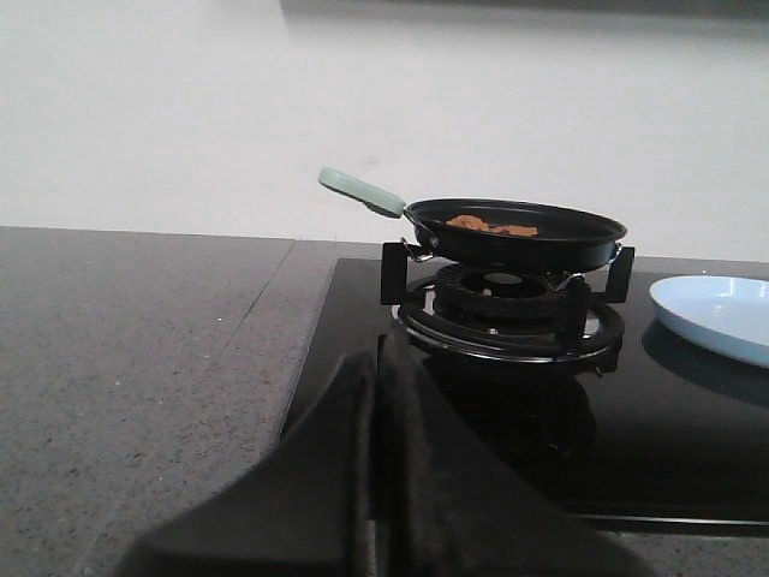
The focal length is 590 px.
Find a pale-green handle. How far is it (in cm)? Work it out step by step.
Position in the image: (380, 201)
Opposite edges: (318, 175), (403, 210)
Size in the image = √((403 − 318)² + (210 − 175)²) = 92 px
Real size ≈ 6.2 cm
Depth = focal length × real size / size in the image = 590 × 6.2 / 92 = 39.8 cm
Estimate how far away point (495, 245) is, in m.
0.385
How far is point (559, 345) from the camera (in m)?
0.405
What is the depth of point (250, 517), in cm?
6.1
